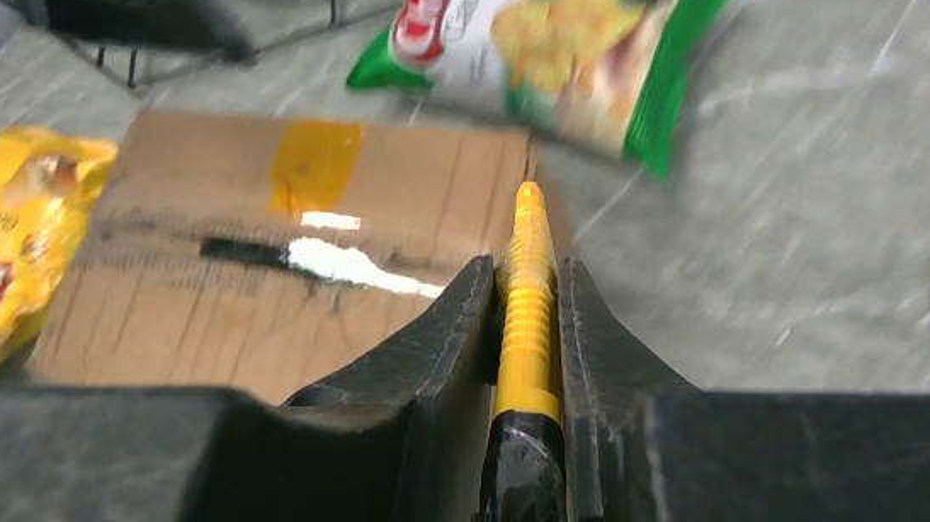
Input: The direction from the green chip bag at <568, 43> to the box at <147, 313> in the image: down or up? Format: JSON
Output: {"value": "down"}
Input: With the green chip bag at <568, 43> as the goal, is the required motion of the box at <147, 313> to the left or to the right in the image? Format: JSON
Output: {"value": "right"}
